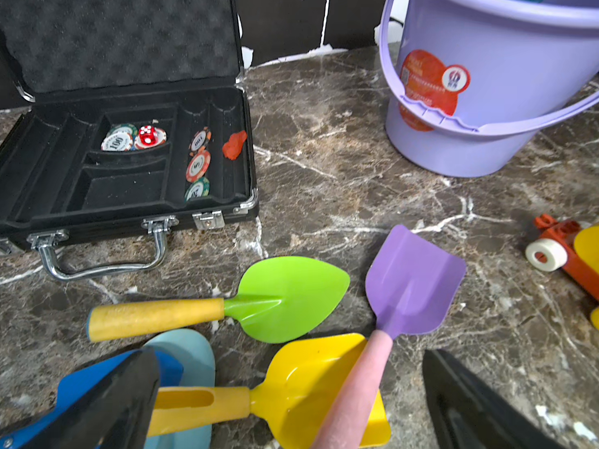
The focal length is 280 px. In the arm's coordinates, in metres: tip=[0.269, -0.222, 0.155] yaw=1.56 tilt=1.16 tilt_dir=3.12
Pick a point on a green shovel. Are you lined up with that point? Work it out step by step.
Green shovel: pixel (285, 299)
Where the gripper would land if lowered straight down: (285, 406)
Gap right in the image ~ -0.001 m
Gap up in the image ~ 0.077 m
Image right, in the arm's axes = (cos(yaw), sin(yaw)) = (cos(1.56), sin(1.56)) = (0.011, 1.000)
Image up, in the arm's axes = (-sin(yaw), cos(yaw)) = (-1.000, 0.011)
Move = gap right * image right + gap up * image up = -0.001 * (0.011, 1.000) + 0.077 * (-1.000, 0.011) = (-0.077, 0.000) m
Target = tip + move = (0.269, -0.222) + (-0.077, 0.000) = (0.192, -0.222) m
Length of the move = sqrt((-0.077)**2 + 0.000**2) = 0.077 m
Lined up (within 0.02 m)? 0.077 >= 0.02, so no
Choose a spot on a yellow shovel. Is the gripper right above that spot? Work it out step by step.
Yellow shovel: pixel (310, 383)
Where the gripper would land if lowered straight down: (285, 406)
Gap right in the image ~ 0.020 m
Gap up in the image ~ 0.014 m
Image right, in the arm's axes = (cos(yaw), sin(yaw)) = (cos(1.56), sin(1.56)) = (0.011, 1.000)
Image up, in the arm's axes = (-sin(yaw), cos(yaw)) = (-1.000, 0.011)
Move = gap right * image right + gap up * image up = 0.020 * (0.011, 1.000) + 0.014 * (-1.000, 0.011) = (-0.014, 0.020) m
Target = tip + move = (0.269, -0.222) + (-0.014, 0.020) = (0.255, -0.202) m
Length of the move = sqrt((-0.014)**2 + 0.020**2) = 0.024 m
Lined up (within 0.02 m)? 0.024 >= 0.02, so no
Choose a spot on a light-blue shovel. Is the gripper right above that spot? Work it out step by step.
Light-blue shovel: pixel (195, 350)
Where the gripper would land if lowered straight down: (285, 406)
Gap right in the image ~ -0.072 m
Gap up in the image ~ 0.034 m
Image right, in the arm's axes = (cos(yaw), sin(yaw)) = (cos(1.56), sin(1.56)) = (0.011, 1.000)
Image up, in the arm's axes = (-sin(yaw), cos(yaw)) = (-1.000, 0.011)
Move = gap right * image right + gap up * image up = -0.072 * (0.011, 1.000) + 0.034 * (-1.000, 0.011) = (-0.035, -0.072) m
Target = tip + move = (0.269, -0.222) + (-0.035, -0.072) = (0.234, -0.294) m
Length of the move = sqrt((-0.035)**2 + (-0.072)**2) = 0.080 m
Lined up (within 0.02 m)? 0.080 >= 0.02, so no
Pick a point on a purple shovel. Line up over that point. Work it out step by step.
Purple shovel: pixel (412, 281)
Where the gripper would land if lowered straight down: (285, 406)
Gap right in the image ~ 0.118 m
Gap up in the image ~ 0.089 m
Image right, in the arm's axes = (cos(yaw), sin(yaw)) = (cos(1.56), sin(1.56)) = (0.011, 1.000)
Image up, in the arm's axes = (-sin(yaw), cos(yaw)) = (-1.000, 0.011)
Move = gap right * image right + gap up * image up = 0.118 * (0.011, 1.000) + 0.089 * (-1.000, 0.011) = (-0.088, 0.119) m
Target = tip + move = (0.269, -0.222) + (-0.088, 0.119) = (0.181, -0.103) m
Length of the move = sqrt((-0.088)**2 + 0.119**2) = 0.148 m
Already lined up (within 0.02 m)? 0.148 >= 0.02, so no
